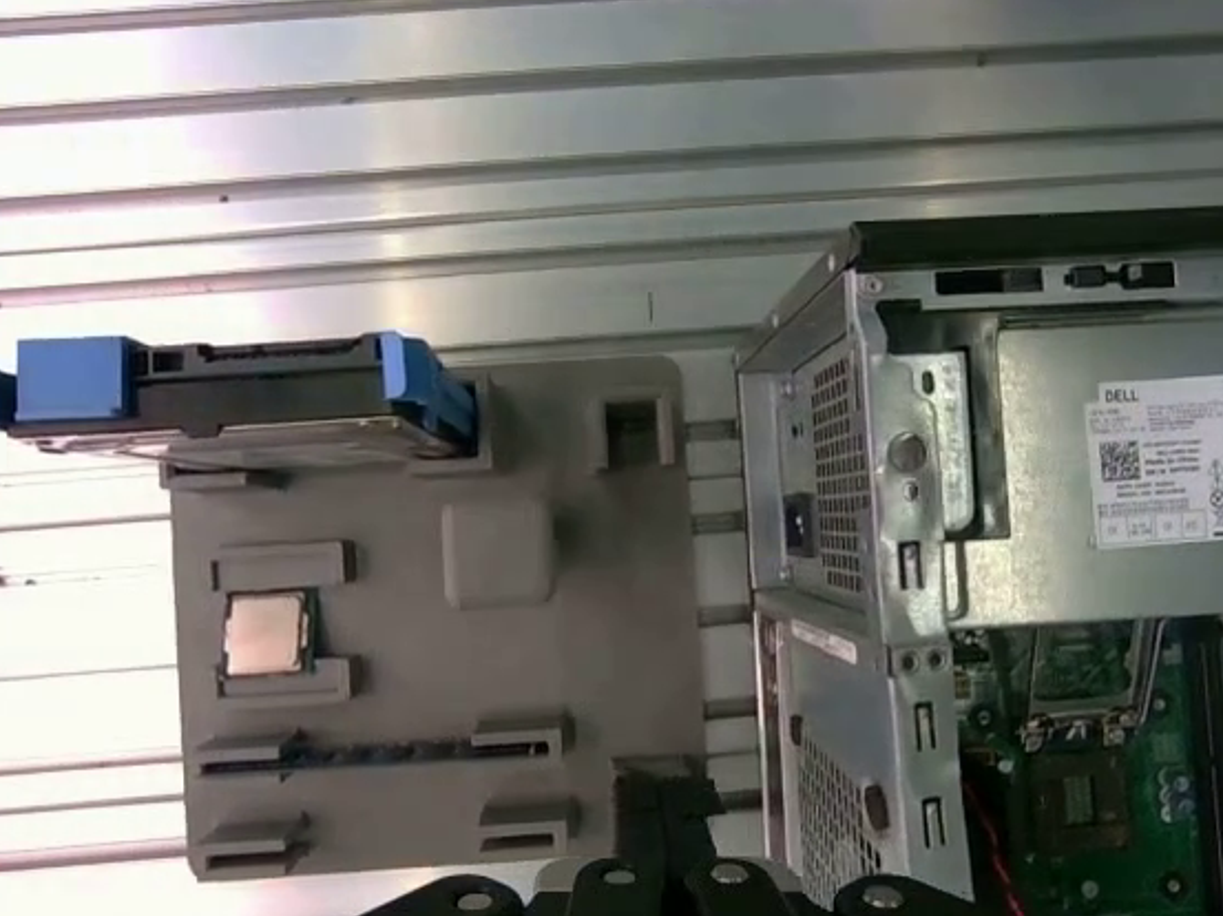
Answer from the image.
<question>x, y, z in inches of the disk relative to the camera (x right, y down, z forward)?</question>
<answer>(-3.7, -0.9, 8.8)</answer>
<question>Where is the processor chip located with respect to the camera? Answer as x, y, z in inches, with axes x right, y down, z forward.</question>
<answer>(-5.4, 2.4, 14.1)</answer>
